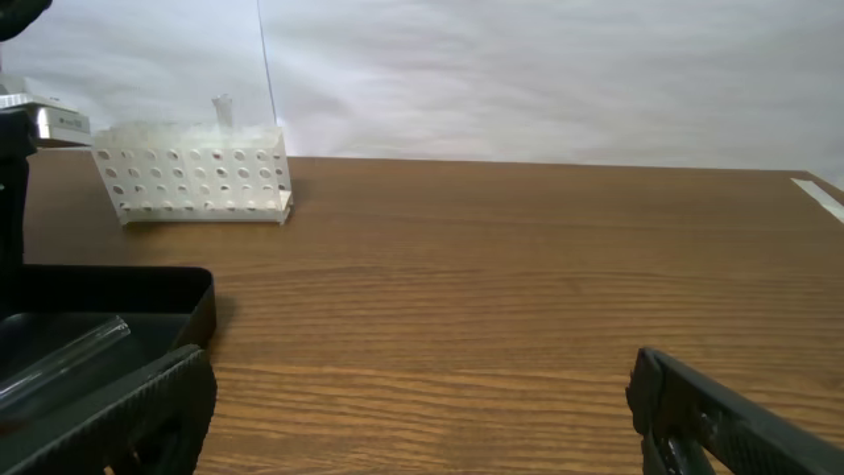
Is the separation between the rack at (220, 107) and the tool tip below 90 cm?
Yep
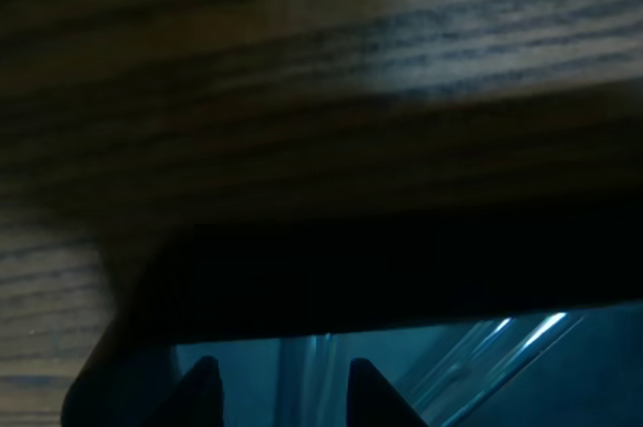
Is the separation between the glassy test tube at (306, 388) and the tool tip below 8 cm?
Yep
